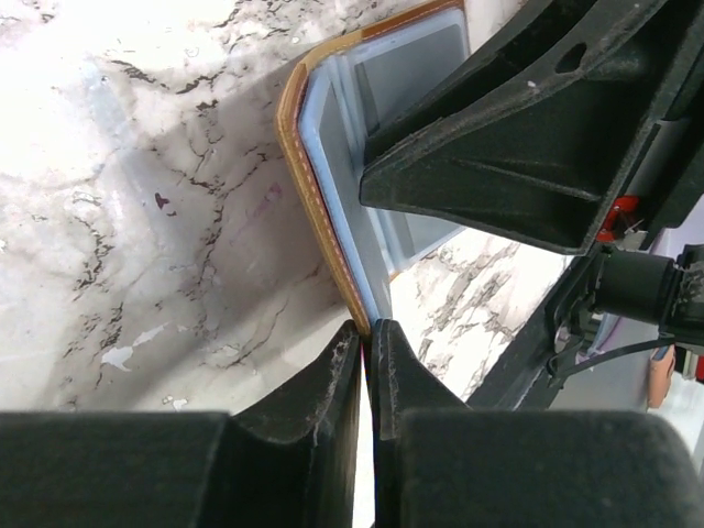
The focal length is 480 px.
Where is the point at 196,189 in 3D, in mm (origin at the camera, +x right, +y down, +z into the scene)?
(-46, -22, 148)

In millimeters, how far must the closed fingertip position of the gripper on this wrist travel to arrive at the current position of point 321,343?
56

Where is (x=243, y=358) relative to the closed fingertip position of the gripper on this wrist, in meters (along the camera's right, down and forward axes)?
(-0.045, 0.013, 0.025)

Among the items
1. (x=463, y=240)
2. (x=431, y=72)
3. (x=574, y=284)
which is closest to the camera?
(x=431, y=72)

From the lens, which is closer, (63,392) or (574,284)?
(63,392)

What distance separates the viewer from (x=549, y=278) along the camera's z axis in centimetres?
36.7

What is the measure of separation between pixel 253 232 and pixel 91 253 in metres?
0.049

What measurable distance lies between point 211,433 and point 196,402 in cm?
13.7

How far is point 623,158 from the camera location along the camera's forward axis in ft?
0.426

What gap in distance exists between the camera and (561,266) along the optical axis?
0.381 m

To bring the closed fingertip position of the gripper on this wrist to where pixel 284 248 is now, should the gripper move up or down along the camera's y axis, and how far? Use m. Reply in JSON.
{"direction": "up", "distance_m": 0.026}

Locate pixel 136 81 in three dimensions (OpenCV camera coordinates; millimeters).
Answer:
(-56, -48, 130)

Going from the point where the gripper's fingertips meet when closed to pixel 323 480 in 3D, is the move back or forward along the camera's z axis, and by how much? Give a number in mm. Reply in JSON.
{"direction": "back", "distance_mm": 77}

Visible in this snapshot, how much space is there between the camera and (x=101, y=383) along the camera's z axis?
0.141 meters

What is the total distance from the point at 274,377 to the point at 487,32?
195 millimetres

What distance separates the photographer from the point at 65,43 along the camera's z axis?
0.118 metres

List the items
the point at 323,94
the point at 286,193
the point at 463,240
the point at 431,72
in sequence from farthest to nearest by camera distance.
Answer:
the point at 463,240 > the point at 431,72 > the point at 286,193 > the point at 323,94

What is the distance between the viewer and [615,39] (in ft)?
0.361

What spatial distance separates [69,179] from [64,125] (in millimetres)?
13

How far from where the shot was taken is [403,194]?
0.164 m

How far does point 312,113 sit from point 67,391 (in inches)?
3.94

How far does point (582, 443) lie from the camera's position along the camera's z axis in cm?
3.1

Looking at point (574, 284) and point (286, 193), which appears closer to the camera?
point (286, 193)

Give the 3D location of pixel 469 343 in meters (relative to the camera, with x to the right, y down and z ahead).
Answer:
(0.074, 0.050, 0.295)

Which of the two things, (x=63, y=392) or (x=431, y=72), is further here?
(x=431, y=72)

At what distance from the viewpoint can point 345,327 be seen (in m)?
0.136

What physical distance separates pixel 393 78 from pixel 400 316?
0.366ft
